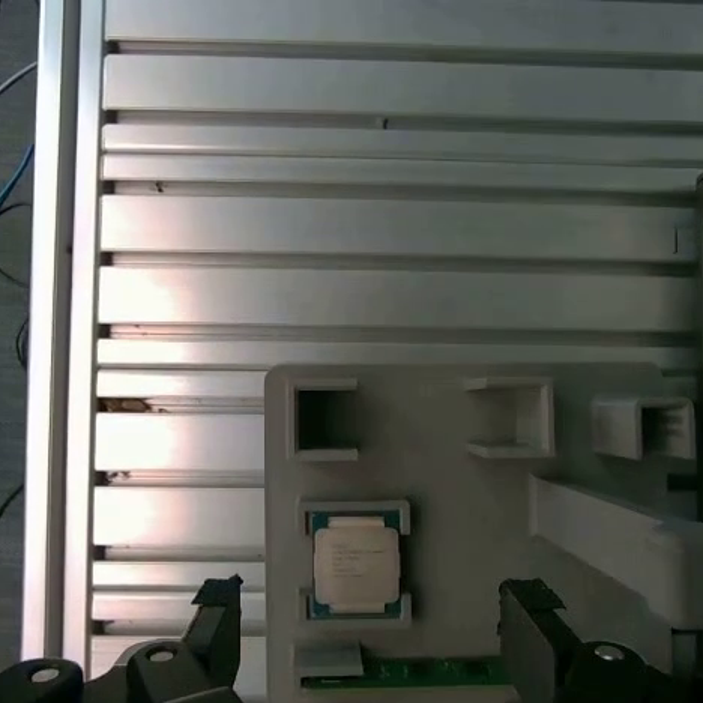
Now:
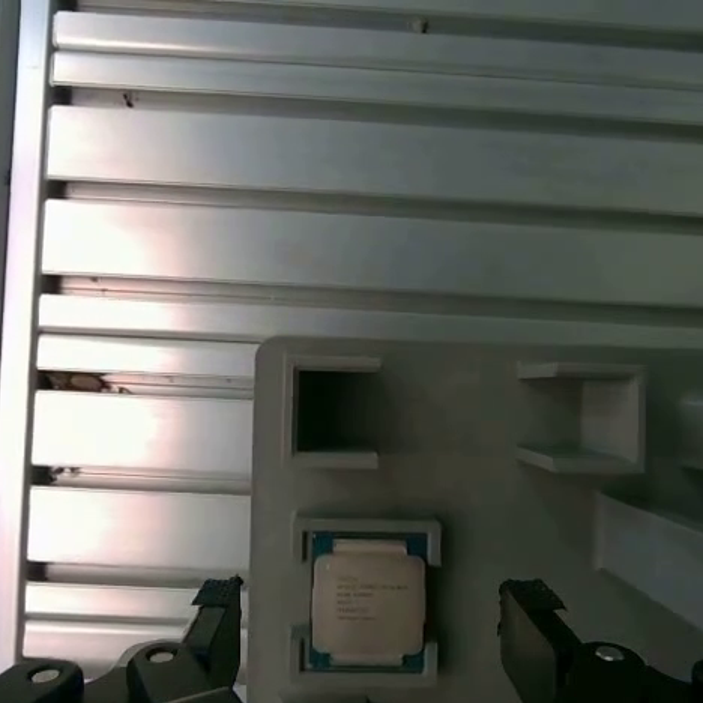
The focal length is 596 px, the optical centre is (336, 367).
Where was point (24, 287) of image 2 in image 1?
[85, 334]
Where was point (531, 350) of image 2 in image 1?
[474, 368]
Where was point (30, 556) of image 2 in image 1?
[95, 541]
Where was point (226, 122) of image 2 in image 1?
[235, 202]
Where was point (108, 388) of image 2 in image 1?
[151, 409]
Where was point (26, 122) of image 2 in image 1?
[83, 208]
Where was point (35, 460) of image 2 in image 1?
[97, 467]
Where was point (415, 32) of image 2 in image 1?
[378, 128]
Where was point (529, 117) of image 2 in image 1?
[467, 190]
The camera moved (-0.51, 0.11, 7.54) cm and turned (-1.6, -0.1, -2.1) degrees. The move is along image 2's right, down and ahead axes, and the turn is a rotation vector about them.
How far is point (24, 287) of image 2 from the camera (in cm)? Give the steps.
Same point in image 1: (85, 334)
Lens distortion: small
Without the rotation = (85, 334) rotated by (1.6, 0.1, 2.1) degrees = (87, 308)
Disparity in x = 87 - 24 = 63 px
Pixels from centre = 87 - 336 = -249 px
Depth = (focal length * move right - pixels from centre * move ahead) / disparity = (596 * (-0.51) - (-249) * 7.54) / 63 = (-303.96 - (-1877.46)) / 63 = 1573.5 / 63 = 25.0 cm
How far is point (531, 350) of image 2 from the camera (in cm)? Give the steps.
Same point in image 1: (474, 368)
Lens distortion: small
Without the rotation = (474, 368) rotated by (1.6, 0.1, 2.1) degrees = (475, 356)
Disparity in x = 475 - 531 = -56 px
Pixels from centre = 475 - 336 = 139 px
Depth = (focal length * move right - pixels from centre * move ahead) / disparity = (596 * (-0.51) - 139 * 7.54) / (-56) = (-303.96 - 1048.06) / (-56) = -1352.02 / (-56) = 24.1 cm
